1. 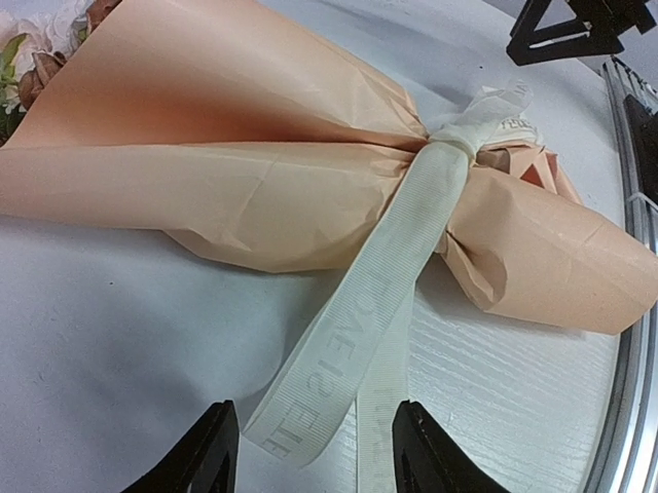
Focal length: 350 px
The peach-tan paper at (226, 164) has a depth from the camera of 112 millimetres.
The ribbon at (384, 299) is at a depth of 123 millimetres.
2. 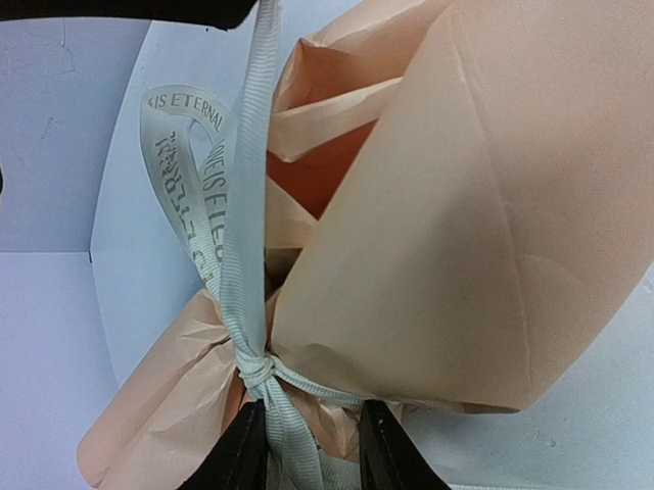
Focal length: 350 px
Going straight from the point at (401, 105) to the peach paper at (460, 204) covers 24 millimetres.
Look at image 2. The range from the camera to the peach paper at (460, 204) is 65 millimetres.
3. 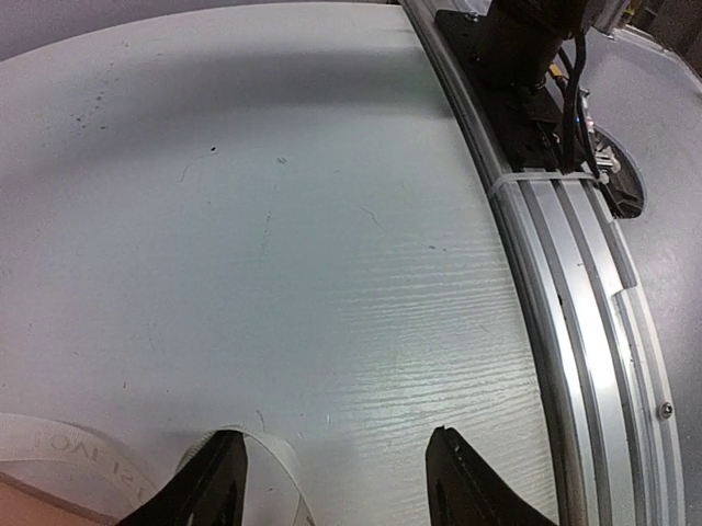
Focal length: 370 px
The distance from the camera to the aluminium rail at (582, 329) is 183 millimetres.
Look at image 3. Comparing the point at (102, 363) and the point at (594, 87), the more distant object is the point at (594, 87).
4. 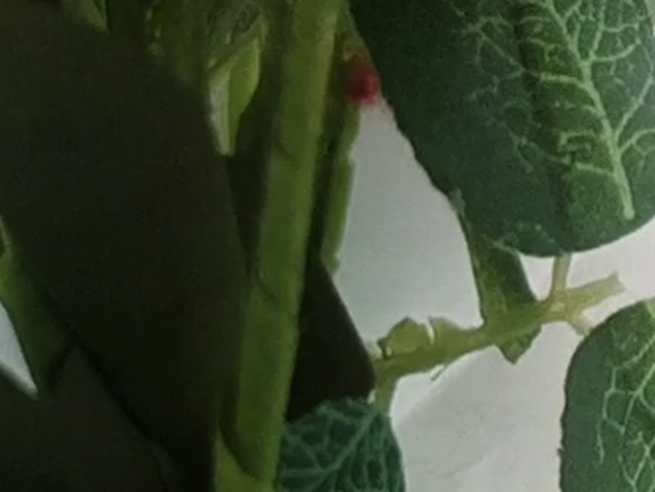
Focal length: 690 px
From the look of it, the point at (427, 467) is 128 millimetres from the camera.
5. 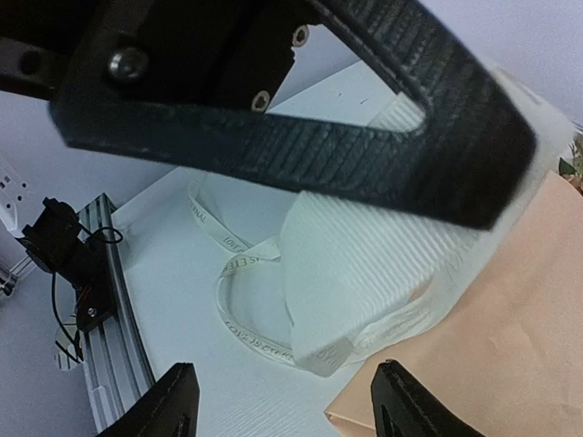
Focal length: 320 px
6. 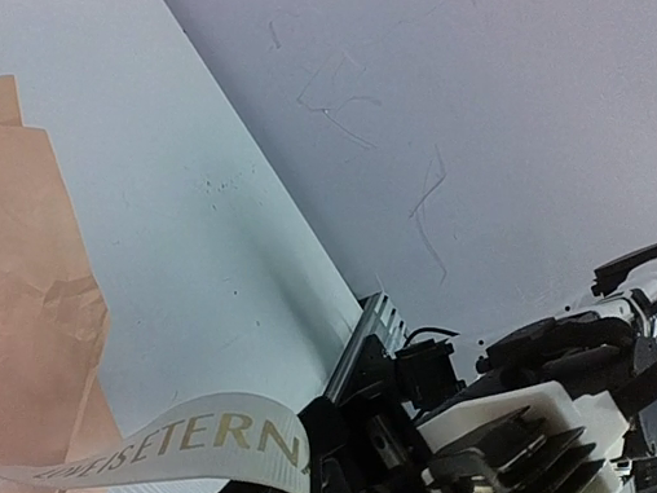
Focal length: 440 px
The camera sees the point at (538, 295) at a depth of 655 millimetres.
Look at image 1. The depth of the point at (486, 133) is 143 millimetres.
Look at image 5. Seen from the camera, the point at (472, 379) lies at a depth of 194 millimetres.
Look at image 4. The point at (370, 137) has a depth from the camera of 132 millimetres.
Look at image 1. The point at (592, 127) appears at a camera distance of 274 millimetres.
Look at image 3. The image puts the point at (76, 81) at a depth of 257 millimetres.
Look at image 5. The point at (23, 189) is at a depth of 316 millimetres.
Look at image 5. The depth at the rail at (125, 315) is 379 millimetres.
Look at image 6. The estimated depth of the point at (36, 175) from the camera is 282 millimetres.
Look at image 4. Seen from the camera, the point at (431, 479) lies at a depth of 128 millimetres.
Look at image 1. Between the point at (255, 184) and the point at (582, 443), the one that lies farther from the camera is the point at (582, 443).
